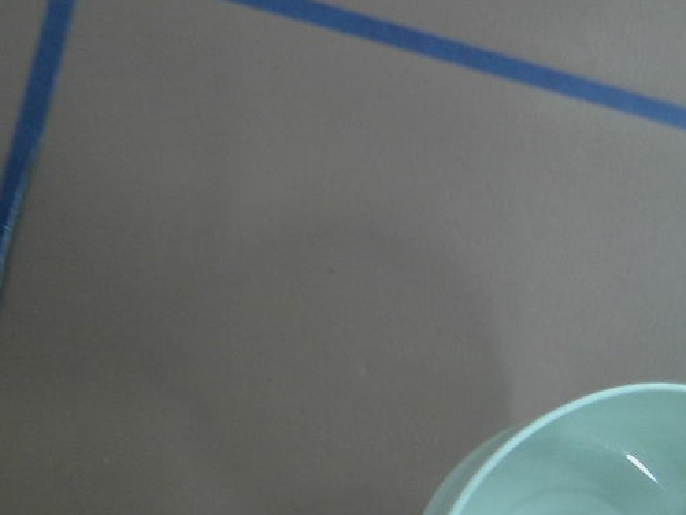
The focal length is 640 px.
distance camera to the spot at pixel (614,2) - 272 mm
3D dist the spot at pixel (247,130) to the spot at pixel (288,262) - 52 mm
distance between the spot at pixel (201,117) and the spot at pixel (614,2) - 179 mm
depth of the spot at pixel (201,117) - 242 mm
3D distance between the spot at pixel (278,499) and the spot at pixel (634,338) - 155 mm
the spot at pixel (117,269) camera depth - 231 mm
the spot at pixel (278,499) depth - 229 mm
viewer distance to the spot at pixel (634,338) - 256 mm
